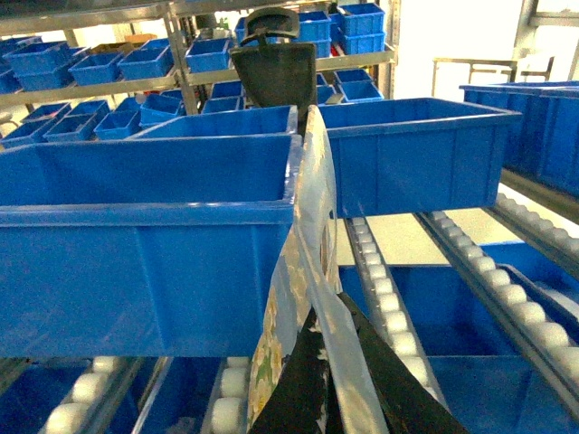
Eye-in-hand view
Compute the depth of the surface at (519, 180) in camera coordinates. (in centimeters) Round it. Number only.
75

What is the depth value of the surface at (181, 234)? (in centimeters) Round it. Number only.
31

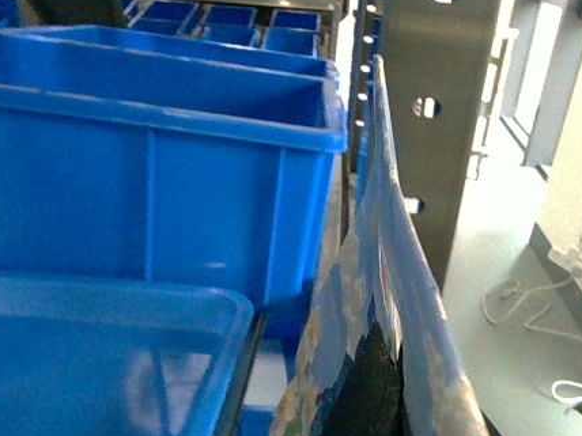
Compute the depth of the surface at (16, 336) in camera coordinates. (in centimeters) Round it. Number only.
42

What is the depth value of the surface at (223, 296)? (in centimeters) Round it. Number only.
45

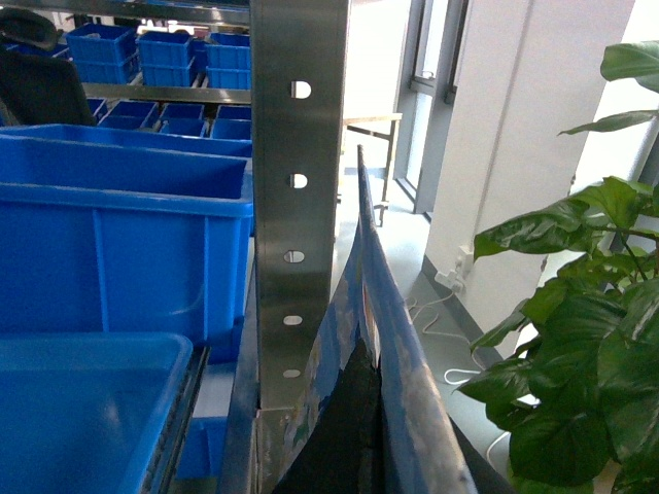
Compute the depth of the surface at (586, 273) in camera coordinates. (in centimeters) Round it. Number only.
92

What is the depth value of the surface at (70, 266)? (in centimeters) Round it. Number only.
38

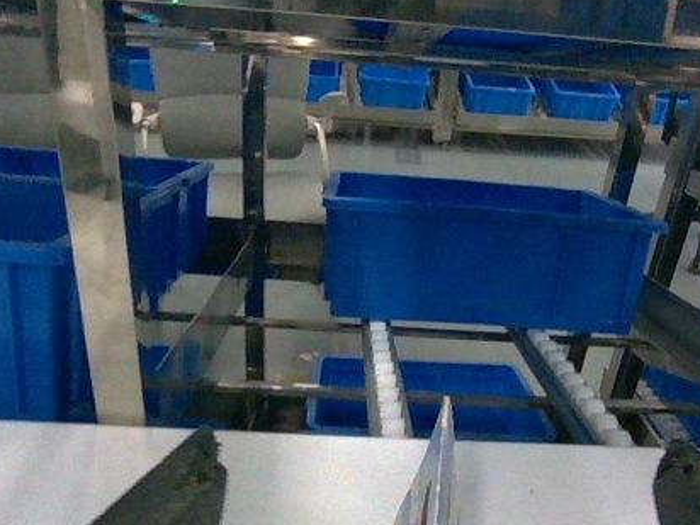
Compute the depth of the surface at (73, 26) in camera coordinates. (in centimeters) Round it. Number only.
40

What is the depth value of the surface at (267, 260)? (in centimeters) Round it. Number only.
120

